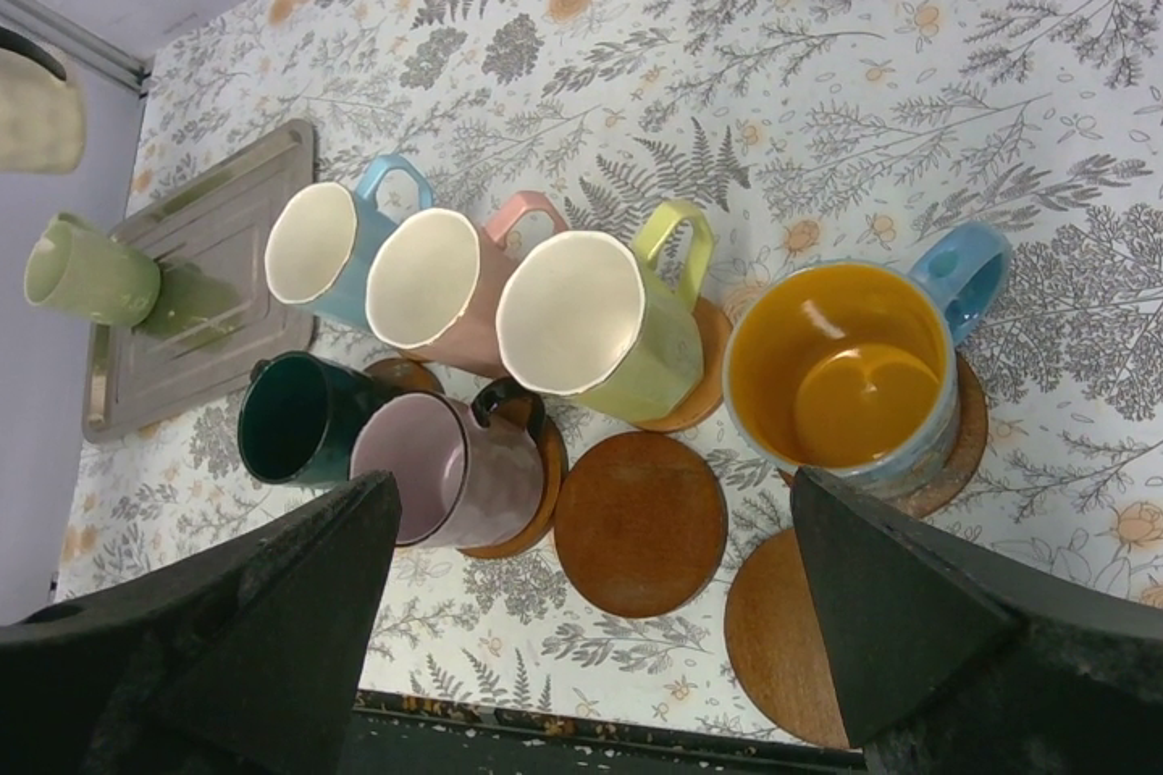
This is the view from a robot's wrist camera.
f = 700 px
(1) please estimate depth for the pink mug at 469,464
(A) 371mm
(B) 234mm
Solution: A
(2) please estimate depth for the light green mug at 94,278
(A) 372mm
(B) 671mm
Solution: B
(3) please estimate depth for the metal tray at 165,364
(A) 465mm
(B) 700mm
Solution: B
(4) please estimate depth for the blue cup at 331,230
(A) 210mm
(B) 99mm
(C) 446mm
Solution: C
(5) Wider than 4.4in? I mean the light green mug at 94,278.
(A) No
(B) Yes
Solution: A
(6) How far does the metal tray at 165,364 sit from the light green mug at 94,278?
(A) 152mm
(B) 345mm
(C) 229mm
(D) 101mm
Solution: D
